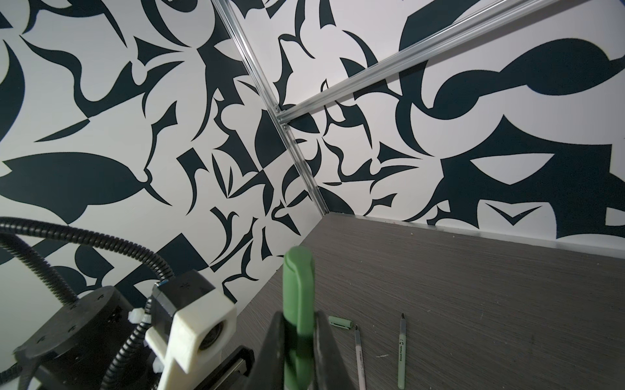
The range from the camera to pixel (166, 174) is 0.62 metres.
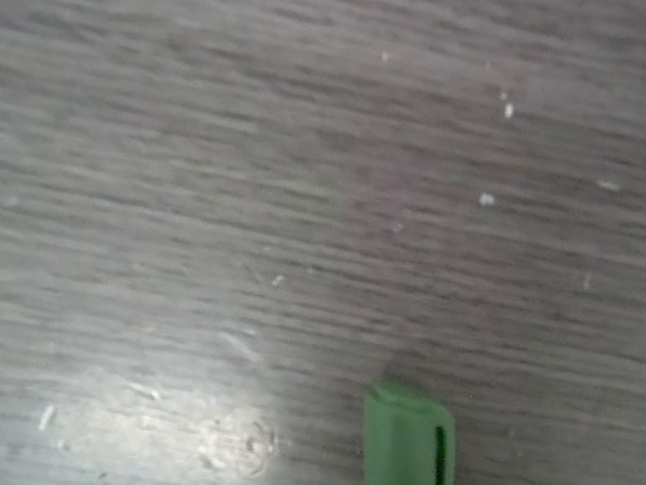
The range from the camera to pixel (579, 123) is 0.08 metres.
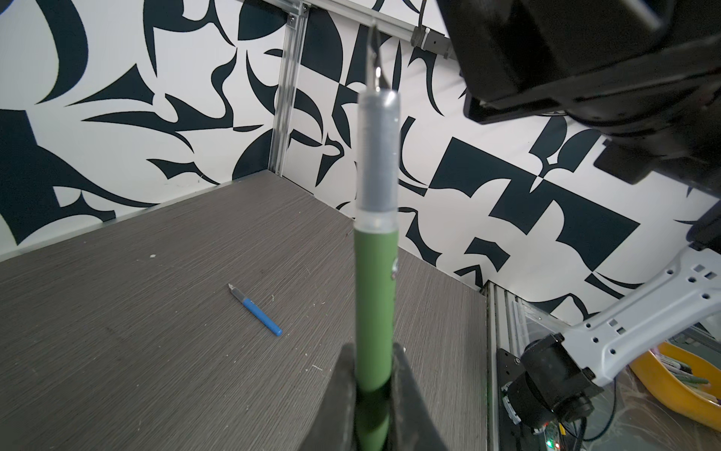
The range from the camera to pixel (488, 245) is 0.67 metres.
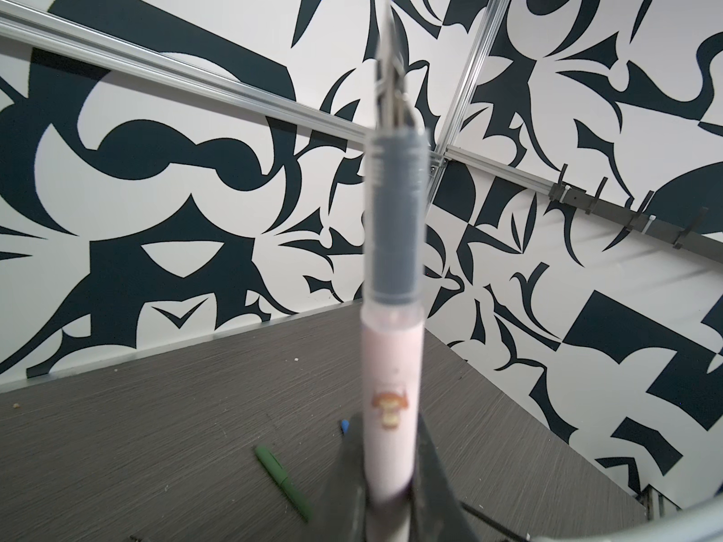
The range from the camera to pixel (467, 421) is 0.60 metres.
